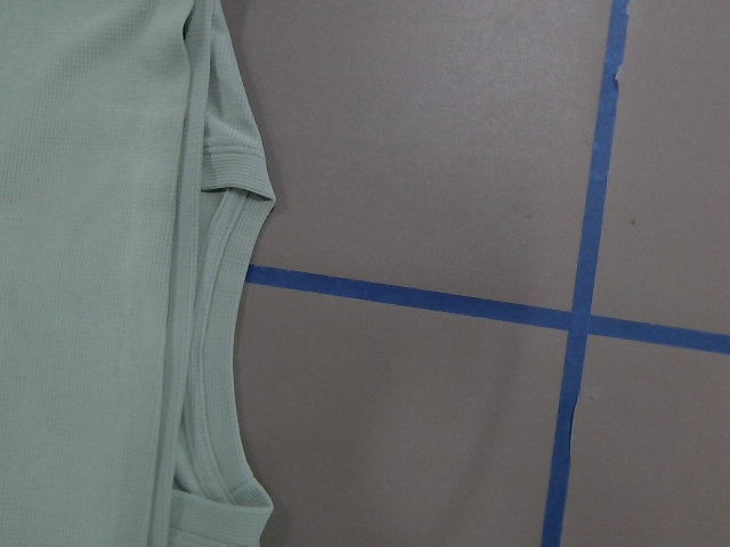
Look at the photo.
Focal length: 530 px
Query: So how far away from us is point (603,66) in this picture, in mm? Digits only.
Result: 284
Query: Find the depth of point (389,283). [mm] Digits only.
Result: 276
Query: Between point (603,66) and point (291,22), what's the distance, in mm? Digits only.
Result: 171
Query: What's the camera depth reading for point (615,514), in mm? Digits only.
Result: 270
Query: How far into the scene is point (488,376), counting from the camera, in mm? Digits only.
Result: 274
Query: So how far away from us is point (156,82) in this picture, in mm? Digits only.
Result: 283
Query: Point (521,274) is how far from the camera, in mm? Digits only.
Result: 277
